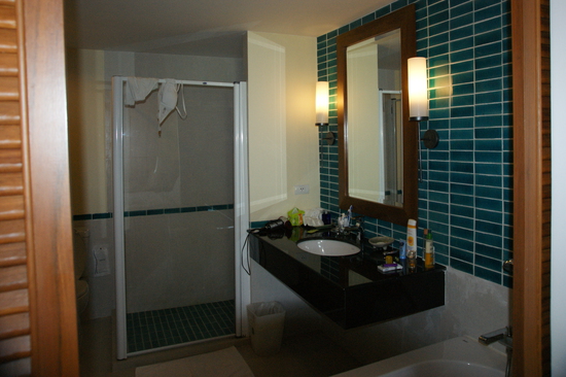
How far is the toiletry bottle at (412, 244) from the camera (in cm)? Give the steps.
Endpoints: (411, 219), (411, 269)
Actual size ≈ 28.1 cm
Size in the image = 269 − 219 = 50 px
Focal length ≈ 420 px
Distance = focal length × actual size / size in the image = 420 × 28.1 / 50 = 236.0 cm
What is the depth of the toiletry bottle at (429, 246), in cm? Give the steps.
Endpoints: (427, 228), (427, 269)
Actual size ≈ 20.4 cm
Size in the image = 269 − 228 = 41 px
Distance = focal length × actual size / size in the image = 420 × 20.4 / 41 = 209.0 cm
